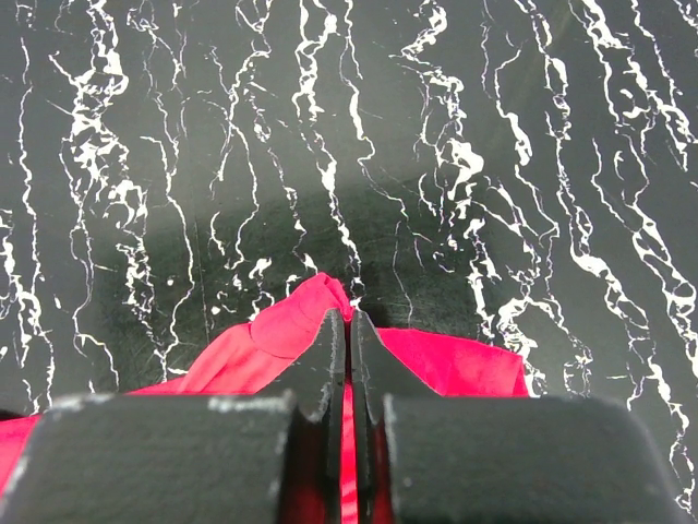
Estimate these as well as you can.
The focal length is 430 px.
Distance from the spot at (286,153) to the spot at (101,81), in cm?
20.3 centimetres

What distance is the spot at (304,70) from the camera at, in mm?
411 millimetres

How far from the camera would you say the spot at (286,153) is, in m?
0.394 metres

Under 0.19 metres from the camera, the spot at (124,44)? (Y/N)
N

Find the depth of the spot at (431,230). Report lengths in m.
0.374 metres

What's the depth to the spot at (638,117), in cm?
38.8 centimetres

